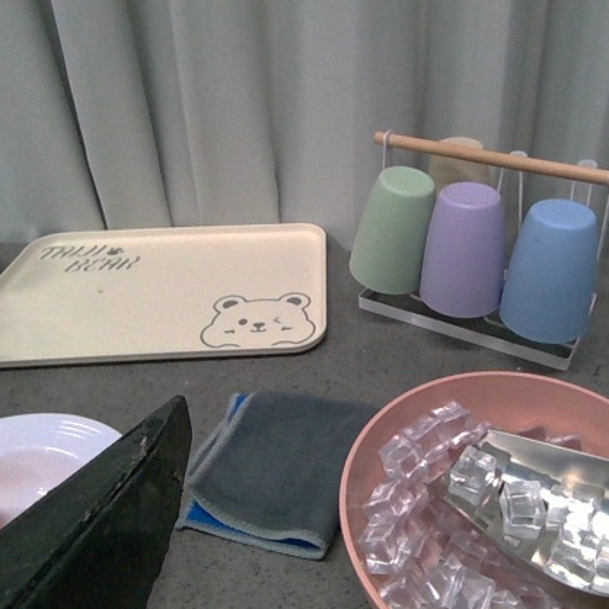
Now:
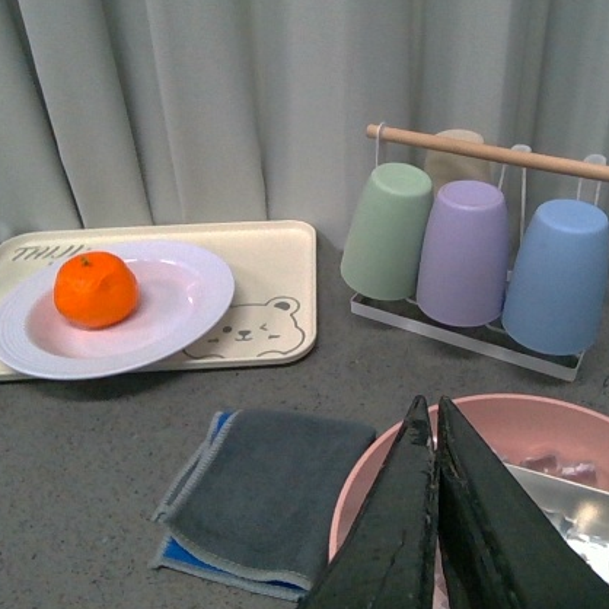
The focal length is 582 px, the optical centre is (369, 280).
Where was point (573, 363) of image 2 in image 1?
[566, 353]
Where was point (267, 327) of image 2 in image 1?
[280, 319]
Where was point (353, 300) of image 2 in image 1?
[361, 296]
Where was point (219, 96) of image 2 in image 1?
[236, 106]
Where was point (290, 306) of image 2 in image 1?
[301, 301]
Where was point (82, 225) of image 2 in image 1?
[105, 226]
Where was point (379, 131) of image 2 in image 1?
[386, 138]
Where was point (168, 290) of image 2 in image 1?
[186, 287]
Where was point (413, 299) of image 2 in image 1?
[416, 294]
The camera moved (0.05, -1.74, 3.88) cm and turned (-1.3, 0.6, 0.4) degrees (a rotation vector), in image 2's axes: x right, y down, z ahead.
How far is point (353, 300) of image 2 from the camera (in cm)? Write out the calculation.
Match in image 1: (361, 296)
Lens distortion: small
Corrected for the turn = (361, 296) rotated by (1.3, -0.6, -0.4) degrees = (355, 283)
Disparity in y = 283 - 300 = -17 px
Pixels from centre = 283 - 280 = 3 px
Depth = (focal length × move down - pixels from centre × move ahead) / disparity = (582 × (-1.74) - 3 × 3.88) / (-17) = (-1012.68 - 11.64) / (-17) = -1024.32 / (-17) = 60.3 cm
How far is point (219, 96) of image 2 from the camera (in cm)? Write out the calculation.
Match in image 1: (236, 106)
Lens distortion: small
Corrected for the turn = (236, 106) rotated by (1.3, -0.6, -0.4) degrees = (227, 92)
Disparity in x = 227 - 219 = 8 px, too small to triangulate
Depth ≈ 63.5 cm
